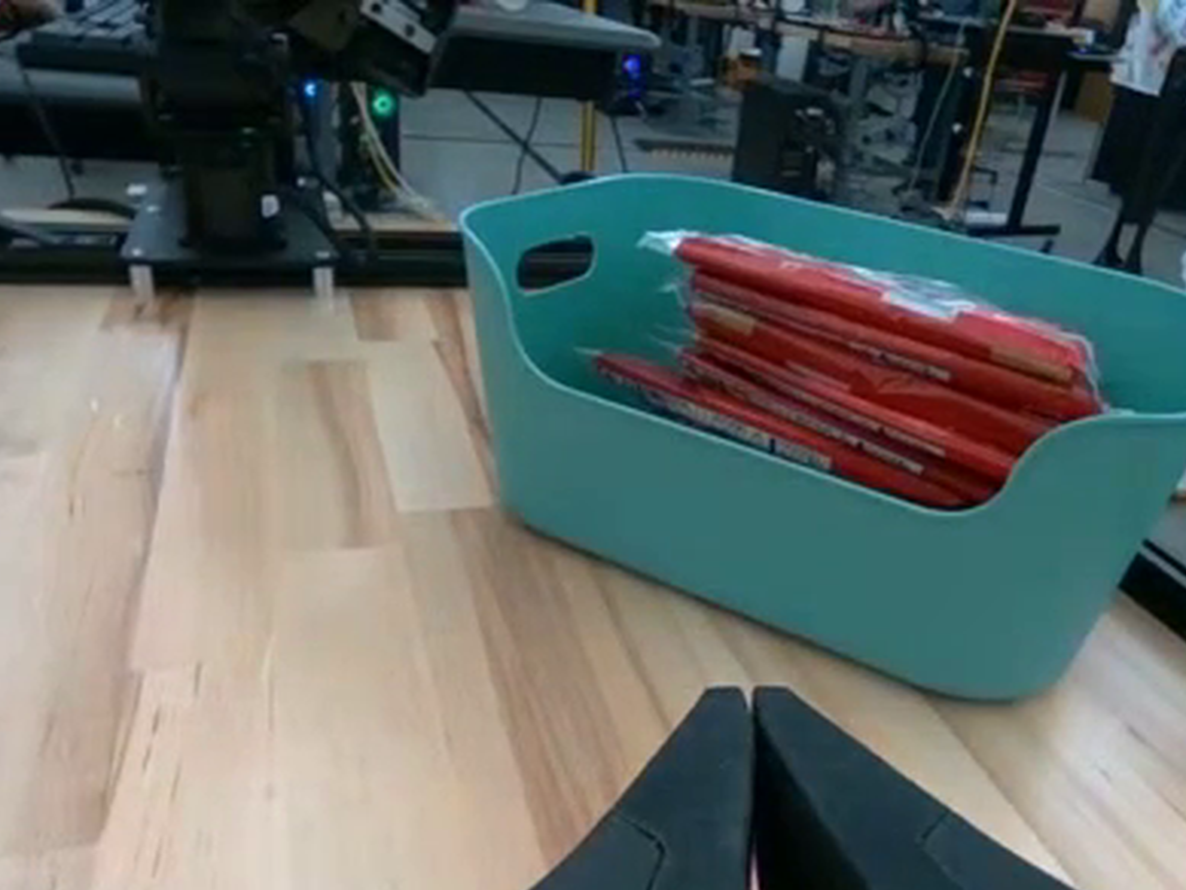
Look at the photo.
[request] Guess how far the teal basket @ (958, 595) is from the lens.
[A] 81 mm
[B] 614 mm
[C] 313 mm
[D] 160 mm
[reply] C
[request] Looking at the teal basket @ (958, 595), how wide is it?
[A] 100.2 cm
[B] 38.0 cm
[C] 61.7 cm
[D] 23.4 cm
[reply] D
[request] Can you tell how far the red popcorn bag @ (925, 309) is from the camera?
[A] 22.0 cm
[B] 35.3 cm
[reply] B
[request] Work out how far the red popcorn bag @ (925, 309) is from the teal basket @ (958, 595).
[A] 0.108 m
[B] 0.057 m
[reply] A
